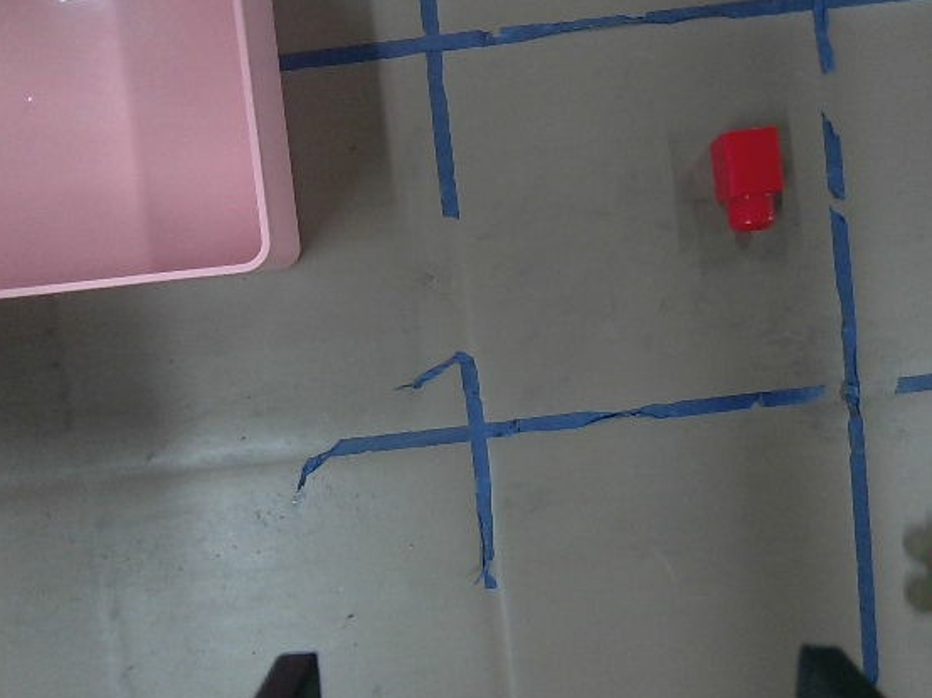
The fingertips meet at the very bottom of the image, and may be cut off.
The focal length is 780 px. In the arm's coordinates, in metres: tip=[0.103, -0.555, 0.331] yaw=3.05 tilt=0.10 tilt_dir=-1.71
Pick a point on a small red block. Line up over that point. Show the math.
Small red block: at (749, 182)
Spot straight below the gripper: (515, 468)
Offset right in the image ≈ 0.136 m
Offset up in the image ≈ 0.167 m
Image right, in the arm's axes = (cos(yaw), sin(yaw)) = (cos(3.05), sin(3.05)) = (-0.996, 0.091)
Image up, in the arm's axes = (-sin(yaw), cos(yaw)) = (-0.091, -0.996)
Move = offset right × image right + offset up × image up = 0.136 × (-0.996, 0.091) + 0.167 × (-0.091, -0.996) = (-0.151, -0.154) m
Target = tip + move = (0.103, -0.555) + (-0.151, -0.154) = (-0.048, -0.709) m
Length of the move = √((-0.151)² + (-0.154)²) = 0.216 m
Lined up before moving (within 0.02 m)? 0.216 ≥ 0.02, so no
